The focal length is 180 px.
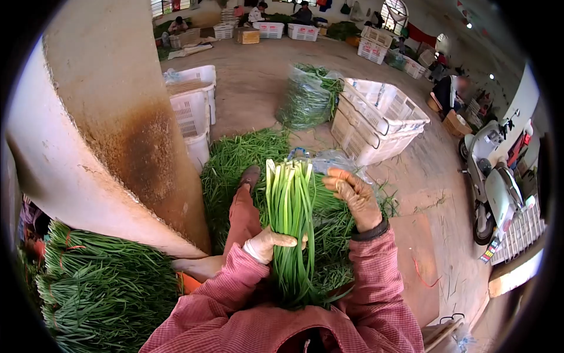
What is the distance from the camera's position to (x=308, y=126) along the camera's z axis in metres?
1.31

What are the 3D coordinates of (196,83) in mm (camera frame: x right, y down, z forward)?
(-599, -710, 1114)

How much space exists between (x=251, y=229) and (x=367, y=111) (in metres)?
0.88

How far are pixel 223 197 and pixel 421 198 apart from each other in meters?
1.51

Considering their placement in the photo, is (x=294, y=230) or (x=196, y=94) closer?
(x=294, y=230)

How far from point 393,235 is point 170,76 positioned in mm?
1641

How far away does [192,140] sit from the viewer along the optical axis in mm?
728

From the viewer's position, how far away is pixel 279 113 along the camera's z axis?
133.7 cm

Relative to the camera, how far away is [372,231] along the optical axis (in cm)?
25.8

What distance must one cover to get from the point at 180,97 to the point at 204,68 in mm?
530

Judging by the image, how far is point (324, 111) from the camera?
1.22 meters

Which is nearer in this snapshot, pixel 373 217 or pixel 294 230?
pixel 373 217

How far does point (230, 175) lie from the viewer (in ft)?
3.16

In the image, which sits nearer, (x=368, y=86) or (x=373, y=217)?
(x=373, y=217)

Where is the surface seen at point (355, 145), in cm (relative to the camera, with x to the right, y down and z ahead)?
(52.6, -22.1, 110.7)

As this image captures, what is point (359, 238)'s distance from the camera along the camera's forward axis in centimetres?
27.2

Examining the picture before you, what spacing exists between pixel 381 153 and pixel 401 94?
0.68m

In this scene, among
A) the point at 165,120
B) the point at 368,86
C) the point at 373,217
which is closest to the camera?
the point at 373,217

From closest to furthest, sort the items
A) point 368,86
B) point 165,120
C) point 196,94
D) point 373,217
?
point 373,217, point 165,120, point 196,94, point 368,86

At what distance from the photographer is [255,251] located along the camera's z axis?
1.044 feet

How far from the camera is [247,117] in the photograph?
134.7 cm

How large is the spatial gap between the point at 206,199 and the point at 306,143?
79.3 centimetres

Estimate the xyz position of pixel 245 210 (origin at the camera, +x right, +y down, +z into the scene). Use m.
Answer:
(-0.091, 0.093, 0.517)
